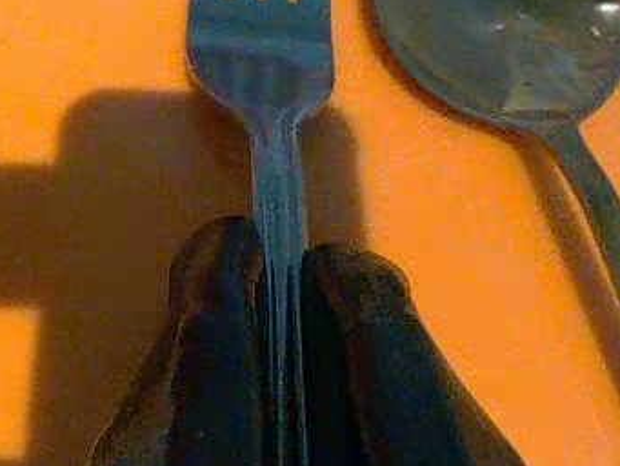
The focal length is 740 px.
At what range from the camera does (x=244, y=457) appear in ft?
0.202

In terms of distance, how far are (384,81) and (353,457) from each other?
0.073 metres

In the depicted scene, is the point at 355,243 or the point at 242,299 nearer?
the point at 242,299

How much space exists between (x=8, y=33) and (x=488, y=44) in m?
0.082

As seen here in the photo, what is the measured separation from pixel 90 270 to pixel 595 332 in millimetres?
74

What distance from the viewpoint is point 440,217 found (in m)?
0.116

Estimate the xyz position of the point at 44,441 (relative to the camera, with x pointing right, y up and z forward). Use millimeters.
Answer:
(-36, -28, 97)

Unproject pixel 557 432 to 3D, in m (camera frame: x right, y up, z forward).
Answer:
(0.033, -0.027, 0.104)

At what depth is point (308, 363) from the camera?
83 millimetres

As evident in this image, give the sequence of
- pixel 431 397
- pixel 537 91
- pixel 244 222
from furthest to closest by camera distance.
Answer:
1. pixel 537 91
2. pixel 244 222
3. pixel 431 397

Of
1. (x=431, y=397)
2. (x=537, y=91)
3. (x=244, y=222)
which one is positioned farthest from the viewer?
(x=537, y=91)

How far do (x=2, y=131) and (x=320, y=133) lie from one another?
0.170 feet

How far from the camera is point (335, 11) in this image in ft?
0.417

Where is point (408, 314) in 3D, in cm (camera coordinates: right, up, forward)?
(1.0, -0.9, 8.2)

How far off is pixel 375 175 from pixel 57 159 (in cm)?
5.0

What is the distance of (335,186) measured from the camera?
11.5 centimetres

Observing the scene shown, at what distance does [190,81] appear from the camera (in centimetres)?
12.0

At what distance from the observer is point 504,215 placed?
11.8cm

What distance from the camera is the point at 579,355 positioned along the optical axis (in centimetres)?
11.0

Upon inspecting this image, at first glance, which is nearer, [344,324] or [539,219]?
[344,324]

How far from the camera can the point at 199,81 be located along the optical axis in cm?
11.9

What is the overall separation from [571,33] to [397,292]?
0.212ft
